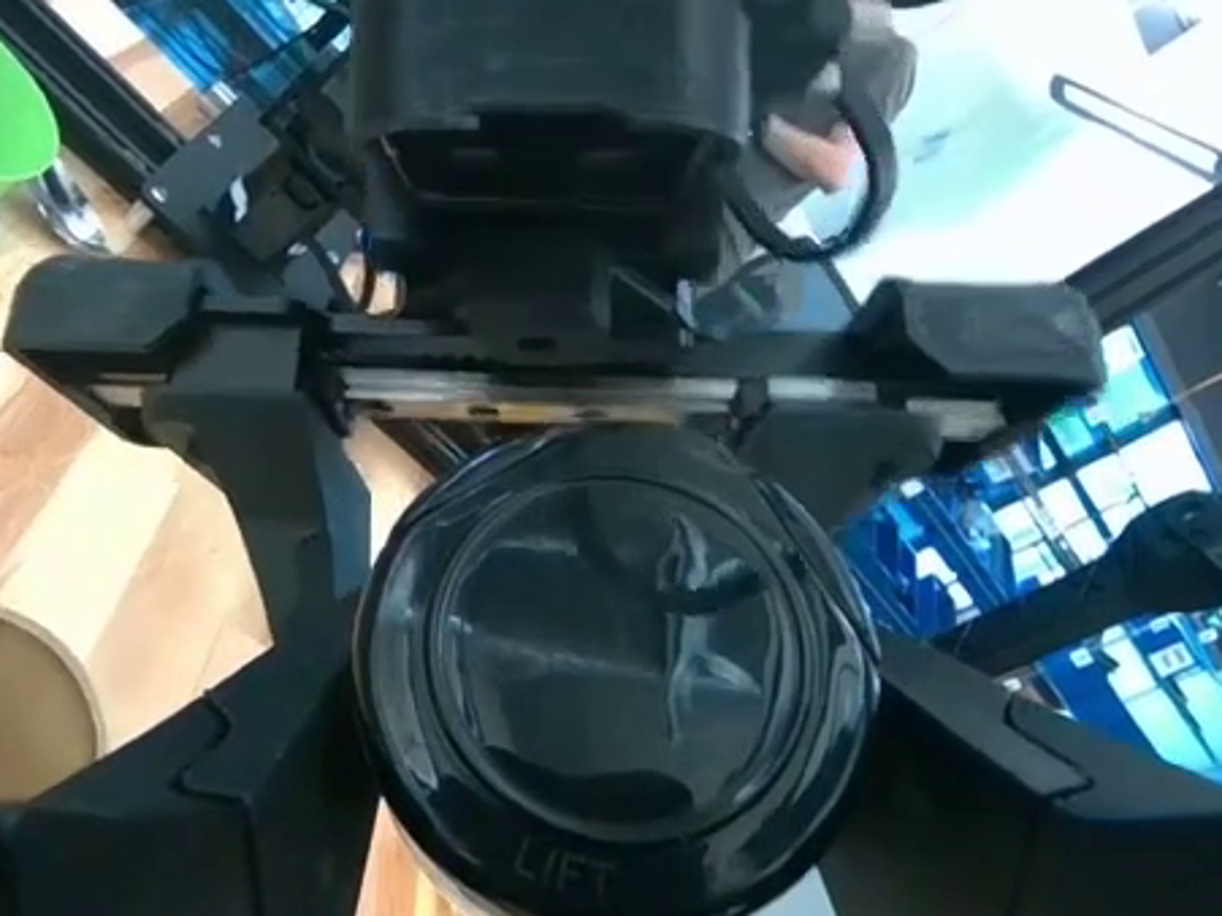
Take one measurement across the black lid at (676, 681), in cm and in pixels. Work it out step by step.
True span: about 4.5 cm
Endpoints: (356, 681), (879, 681)
Span in the image = 879 - 356 = 523 px
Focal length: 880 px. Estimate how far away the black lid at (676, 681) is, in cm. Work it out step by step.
Distance from the camera = focal length * true span / span in the image = 880 * 4.5 / 523 = 7.6 cm
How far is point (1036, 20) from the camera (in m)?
3.574
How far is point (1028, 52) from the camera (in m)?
3.593
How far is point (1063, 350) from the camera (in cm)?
13.6
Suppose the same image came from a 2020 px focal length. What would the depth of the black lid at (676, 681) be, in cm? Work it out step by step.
Distance from the camera = focal length * true span / span in the image = 2020 * 4.5 / 523 = 17.4 cm
